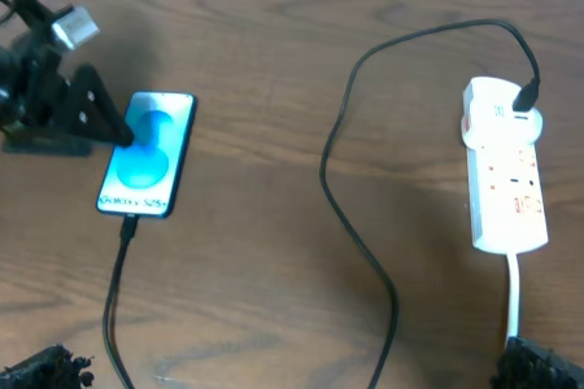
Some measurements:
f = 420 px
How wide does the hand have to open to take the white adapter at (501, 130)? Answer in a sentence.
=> The physical width of the white adapter at (501, 130) comes out to 67 mm.
